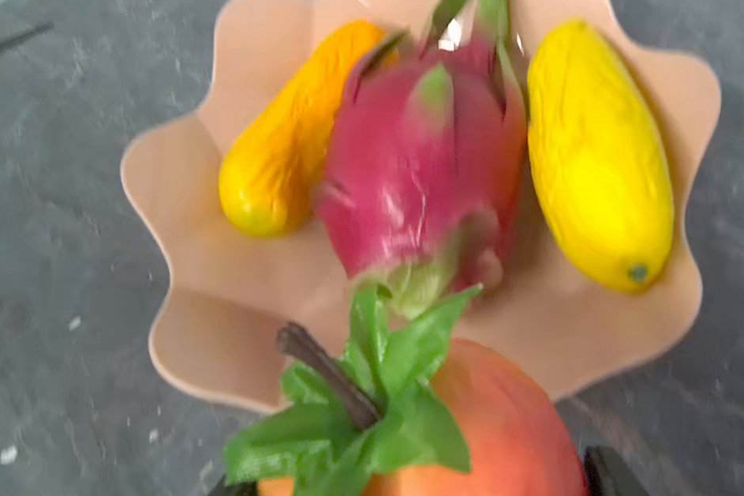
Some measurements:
Question: If a tape measure were stretched from the magenta dragon fruit located at (419, 187) to the yellow oblong plastic fruit located at (597, 154), which way would it unroll in the image, left or right?
Answer: right

Question: Would turning the camera to the left make the glossy peach-pink scalloped bowl located at (577, 332) drift toward the edge of the frame?
Answer: yes

Question: If the magenta dragon fruit located at (419, 187) tows the yellow oblong plastic fruit located at (597, 154) behind it, which way is the pair heading in the image, right or left?
Answer: left

